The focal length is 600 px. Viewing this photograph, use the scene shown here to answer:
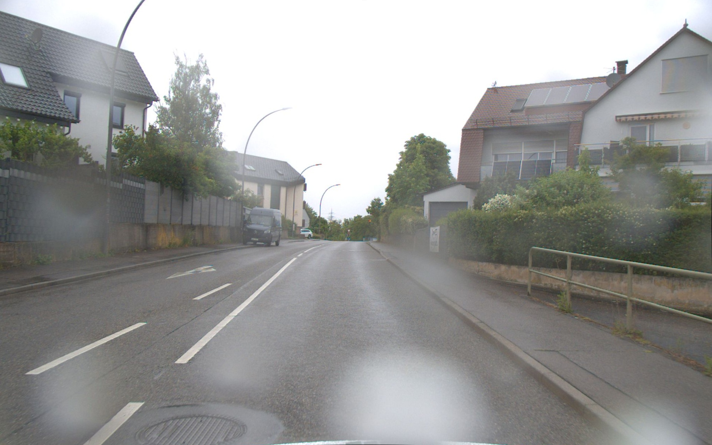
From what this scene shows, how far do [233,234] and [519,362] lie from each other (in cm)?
3786

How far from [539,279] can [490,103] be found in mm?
26351

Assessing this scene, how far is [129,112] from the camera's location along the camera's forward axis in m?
33.8

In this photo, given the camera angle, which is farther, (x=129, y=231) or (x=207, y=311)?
(x=129, y=231)

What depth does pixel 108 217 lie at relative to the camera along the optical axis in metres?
20.9

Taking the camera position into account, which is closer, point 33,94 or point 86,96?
point 33,94

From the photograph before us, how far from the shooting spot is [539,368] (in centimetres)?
628

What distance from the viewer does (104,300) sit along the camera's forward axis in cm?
1197

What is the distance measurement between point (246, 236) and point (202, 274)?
23770mm

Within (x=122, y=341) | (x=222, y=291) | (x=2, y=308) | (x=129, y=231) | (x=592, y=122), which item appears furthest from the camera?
(x=592, y=122)

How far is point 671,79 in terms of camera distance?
29.6 metres

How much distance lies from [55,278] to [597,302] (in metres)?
12.7

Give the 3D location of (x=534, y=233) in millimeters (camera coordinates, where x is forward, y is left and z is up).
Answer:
(14614, -4209, -332)

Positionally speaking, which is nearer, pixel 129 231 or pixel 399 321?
pixel 399 321

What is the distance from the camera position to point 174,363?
657 cm

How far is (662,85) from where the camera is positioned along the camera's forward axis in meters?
29.8

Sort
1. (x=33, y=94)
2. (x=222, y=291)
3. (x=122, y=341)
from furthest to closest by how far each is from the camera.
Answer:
(x=33, y=94) > (x=222, y=291) > (x=122, y=341)

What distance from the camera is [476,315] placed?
9.58 meters

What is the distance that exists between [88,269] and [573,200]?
13516 millimetres

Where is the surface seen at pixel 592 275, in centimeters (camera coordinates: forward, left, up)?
(1352, -520, -122)

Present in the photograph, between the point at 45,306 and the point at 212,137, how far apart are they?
1615 inches

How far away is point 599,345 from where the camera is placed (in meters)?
7.44

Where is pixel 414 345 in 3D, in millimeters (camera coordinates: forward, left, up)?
(7736, -676, -1560)
